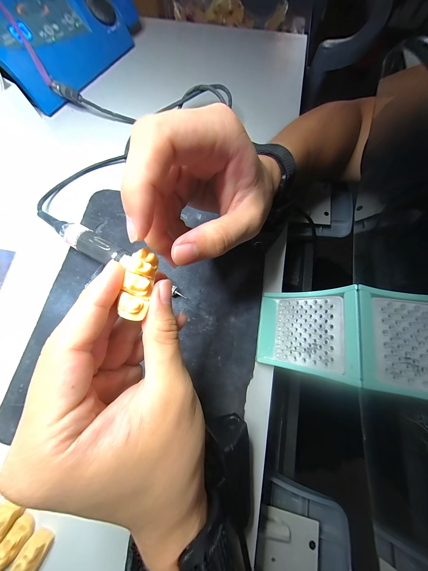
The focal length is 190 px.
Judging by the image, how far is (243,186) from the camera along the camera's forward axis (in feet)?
0.38

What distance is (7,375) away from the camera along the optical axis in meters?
0.19

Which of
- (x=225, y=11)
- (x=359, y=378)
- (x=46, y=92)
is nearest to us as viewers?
(x=359, y=378)

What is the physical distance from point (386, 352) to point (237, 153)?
6.82 inches

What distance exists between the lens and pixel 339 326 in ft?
0.51

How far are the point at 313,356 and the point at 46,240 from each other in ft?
1.08

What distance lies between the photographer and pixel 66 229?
20.9 centimetres

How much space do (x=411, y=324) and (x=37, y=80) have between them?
542 mm

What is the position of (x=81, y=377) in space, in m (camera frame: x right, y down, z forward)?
(-0.055, 0.038, 0.076)

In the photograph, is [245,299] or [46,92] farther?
[46,92]

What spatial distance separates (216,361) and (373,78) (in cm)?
85.5

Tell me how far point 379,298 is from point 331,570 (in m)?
0.33

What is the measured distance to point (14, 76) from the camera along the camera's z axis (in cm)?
26.0

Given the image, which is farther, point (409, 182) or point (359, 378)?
point (409, 182)

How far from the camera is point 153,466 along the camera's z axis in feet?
0.27

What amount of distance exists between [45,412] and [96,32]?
1.767ft

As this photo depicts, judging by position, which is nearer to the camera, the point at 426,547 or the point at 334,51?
the point at 426,547

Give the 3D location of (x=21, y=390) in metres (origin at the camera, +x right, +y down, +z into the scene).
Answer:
(-0.194, 0.106, 0.188)

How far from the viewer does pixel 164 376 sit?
9.3 centimetres

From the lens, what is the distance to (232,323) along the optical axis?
8.17 inches

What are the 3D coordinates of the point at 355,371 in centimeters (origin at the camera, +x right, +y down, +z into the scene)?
(10.1, 6.1, 13.2)

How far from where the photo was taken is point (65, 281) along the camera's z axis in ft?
0.72

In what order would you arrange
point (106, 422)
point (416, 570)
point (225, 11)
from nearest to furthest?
point (106, 422), point (416, 570), point (225, 11)
